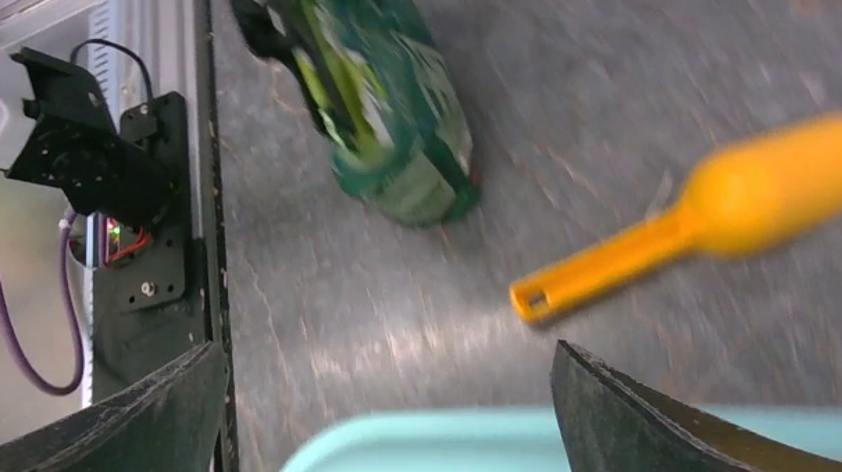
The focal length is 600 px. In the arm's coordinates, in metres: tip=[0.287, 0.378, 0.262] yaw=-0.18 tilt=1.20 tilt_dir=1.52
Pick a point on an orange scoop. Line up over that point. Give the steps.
Orange scoop: pixel (771, 185)
Where the gripper would land: (489, 412)
Offset right in the image ≈ 0.153 m
Offset up in the image ≈ 0.118 m
Image right, in the arm's axes = (cos(yaw), sin(yaw)) = (cos(-0.18), sin(-0.18)) = (0.984, -0.179)
Image up, in the arm's axes = (-sin(yaw), cos(yaw)) = (0.179, 0.984)
Move = offset right · image right + offset up · image up = 0.153 · (0.984, -0.179) + 0.118 · (0.179, 0.984) = (0.172, 0.089) m
New position = tip + move = (0.287, 0.378) + (0.172, 0.089) = (0.459, 0.467) m
Length of the move = √(0.172² + 0.089²) = 0.194 m
Lined up to begin with (within 0.02 m)? 0.194 ≥ 0.02, so no
